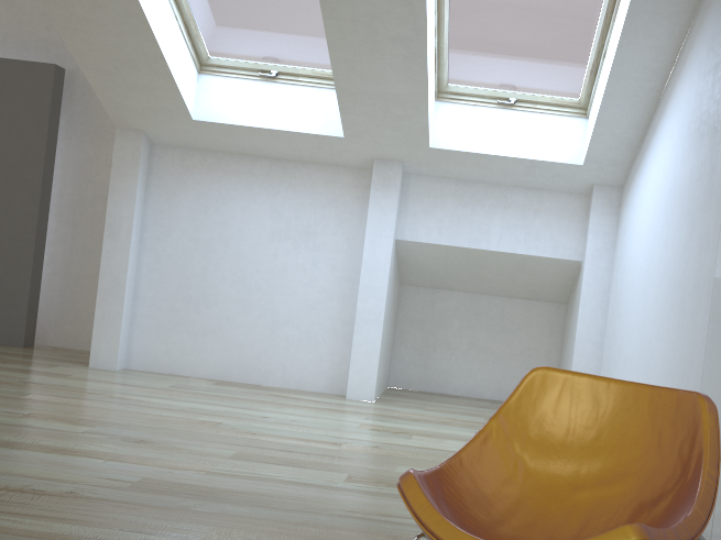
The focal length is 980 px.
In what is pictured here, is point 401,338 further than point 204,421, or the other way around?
point 401,338

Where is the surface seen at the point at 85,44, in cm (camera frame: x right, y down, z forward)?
(-167, -138, 624)

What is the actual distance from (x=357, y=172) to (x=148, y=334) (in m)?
1.93

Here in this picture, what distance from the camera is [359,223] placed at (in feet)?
23.4

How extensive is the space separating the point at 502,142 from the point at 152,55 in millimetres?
2315

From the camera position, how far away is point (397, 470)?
460cm

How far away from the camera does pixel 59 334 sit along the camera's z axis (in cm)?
828

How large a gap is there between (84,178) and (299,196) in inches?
83.4

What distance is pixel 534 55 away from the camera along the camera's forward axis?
20.2 feet

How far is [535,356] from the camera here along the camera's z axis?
25.5ft

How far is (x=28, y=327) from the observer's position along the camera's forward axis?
8.04m

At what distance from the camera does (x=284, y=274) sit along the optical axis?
23.6 feet

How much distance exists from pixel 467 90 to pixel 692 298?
2855mm

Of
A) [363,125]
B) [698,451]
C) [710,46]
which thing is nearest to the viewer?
[698,451]

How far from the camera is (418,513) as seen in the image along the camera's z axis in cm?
210

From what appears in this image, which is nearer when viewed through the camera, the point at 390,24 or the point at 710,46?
the point at 710,46

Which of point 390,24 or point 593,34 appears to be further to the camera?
point 593,34

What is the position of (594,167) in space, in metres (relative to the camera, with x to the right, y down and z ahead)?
(1.60, -0.70, 6.55)

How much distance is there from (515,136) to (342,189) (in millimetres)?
1338

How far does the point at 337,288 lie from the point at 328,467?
9.06 feet

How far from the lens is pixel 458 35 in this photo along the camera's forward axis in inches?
240

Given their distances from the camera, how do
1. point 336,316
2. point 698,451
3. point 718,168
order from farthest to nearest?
point 336,316 → point 718,168 → point 698,451

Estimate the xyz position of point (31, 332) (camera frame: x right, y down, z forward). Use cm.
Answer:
(-261, 51, 810)
